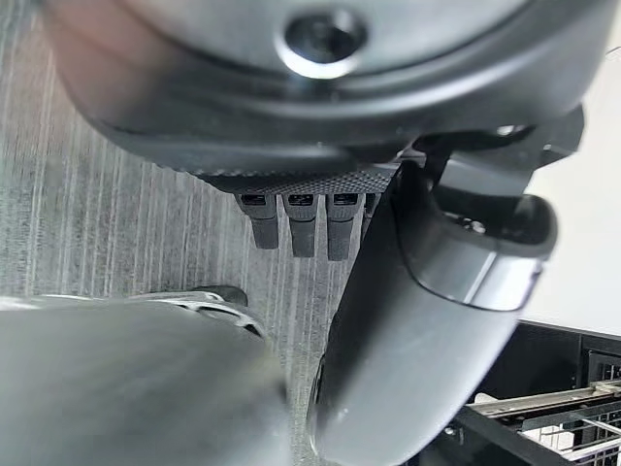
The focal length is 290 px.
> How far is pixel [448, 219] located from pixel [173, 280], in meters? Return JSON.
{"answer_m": 0.538}
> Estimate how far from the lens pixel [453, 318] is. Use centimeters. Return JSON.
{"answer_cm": 6.2}
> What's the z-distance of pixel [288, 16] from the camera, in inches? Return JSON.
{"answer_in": 1.6}
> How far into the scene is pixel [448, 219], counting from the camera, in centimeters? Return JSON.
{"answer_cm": 5.7}
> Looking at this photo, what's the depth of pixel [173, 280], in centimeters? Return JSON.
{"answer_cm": 50.8}
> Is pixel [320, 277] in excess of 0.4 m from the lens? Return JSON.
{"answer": true}
